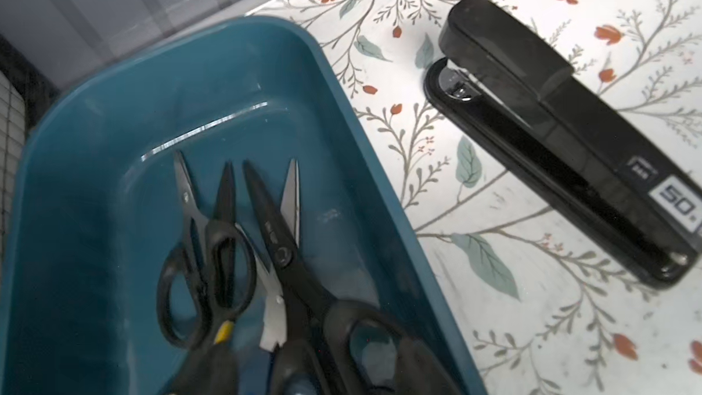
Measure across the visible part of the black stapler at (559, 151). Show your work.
True span: about 5.4 cm
Edges: (530, 186), (603, 101)
Apparent span = sqrt((603 - 530)^2 + (186 - 101)^2) = 112 px
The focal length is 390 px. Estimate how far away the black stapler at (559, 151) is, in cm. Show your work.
Depth = focal length * true span / apparent span = 390 * 5.4 / 112 = 18.8 cm
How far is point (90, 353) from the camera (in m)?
0.180
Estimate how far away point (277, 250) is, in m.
0.204
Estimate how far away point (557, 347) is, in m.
0.176
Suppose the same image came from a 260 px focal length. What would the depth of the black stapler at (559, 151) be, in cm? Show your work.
Depth = focal length * true span / apparent span = 260 * 5.4 / 112 = 12.5 cm
